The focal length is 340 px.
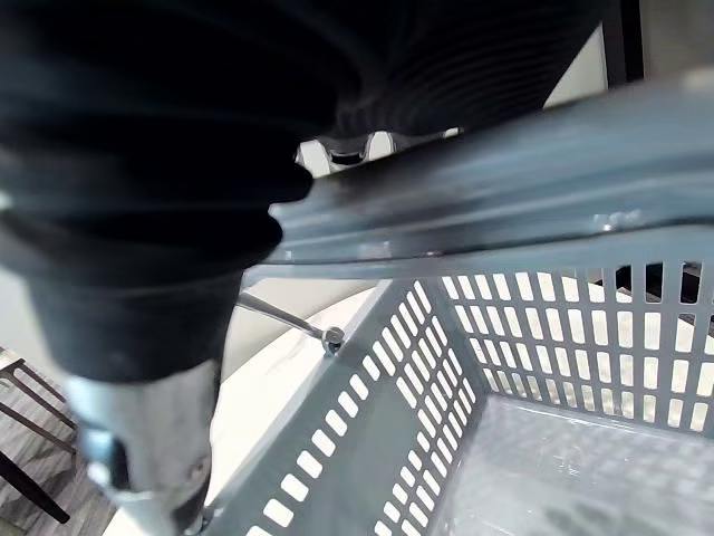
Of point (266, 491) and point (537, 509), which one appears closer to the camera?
point (266, 491)

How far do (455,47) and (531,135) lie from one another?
0.03m

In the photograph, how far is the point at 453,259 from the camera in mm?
82

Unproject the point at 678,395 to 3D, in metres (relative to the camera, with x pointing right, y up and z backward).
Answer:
(0.217, -0.075, -0.218)

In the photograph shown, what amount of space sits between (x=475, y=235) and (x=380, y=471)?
21.0cm

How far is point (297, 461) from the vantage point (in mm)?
184

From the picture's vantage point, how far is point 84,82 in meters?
0.04

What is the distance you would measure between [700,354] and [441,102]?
0.737 ft

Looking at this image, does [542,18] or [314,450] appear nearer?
[542,18]

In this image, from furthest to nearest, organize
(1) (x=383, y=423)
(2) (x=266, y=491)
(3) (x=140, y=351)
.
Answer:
(1) (x=383, y=423) → (2) (x=266, y=491) → (3) (x=140, y=351)

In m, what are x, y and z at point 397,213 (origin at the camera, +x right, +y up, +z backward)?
(0.012, 0.017, -0.082)

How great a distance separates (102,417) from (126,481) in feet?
0.07

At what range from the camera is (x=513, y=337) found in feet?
0.89

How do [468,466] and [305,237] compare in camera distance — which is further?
[468,466]

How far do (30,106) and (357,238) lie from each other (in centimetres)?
6.8

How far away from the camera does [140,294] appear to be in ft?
0.19

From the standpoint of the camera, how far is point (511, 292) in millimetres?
252

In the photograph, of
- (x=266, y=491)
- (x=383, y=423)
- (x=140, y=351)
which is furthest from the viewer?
(x=383, y=423)

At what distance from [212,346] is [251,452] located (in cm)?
12.5

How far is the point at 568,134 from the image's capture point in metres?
0.06

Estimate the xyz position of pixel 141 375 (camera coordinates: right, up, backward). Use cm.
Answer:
(-4.1, -1.8, -6.6)

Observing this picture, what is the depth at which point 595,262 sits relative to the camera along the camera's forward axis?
0.220ft

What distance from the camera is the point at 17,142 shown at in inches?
1.75
